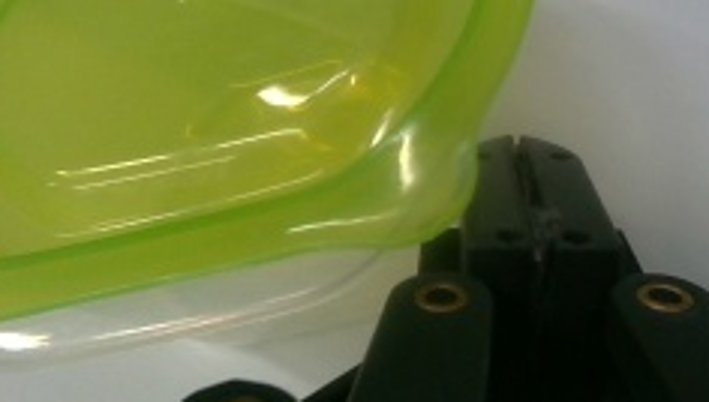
<question>Is point 665,37 less than 20 cm from the camera? True or false?</question>
<answer>True</answer>
<question>Is point 49,70 less than 20 cm from the camera? True or false?</question>
<answer>True</answer>
<question>Is point 473,58 less than 5 cm from the camera? True or false?</question>
<answer>False</answer>
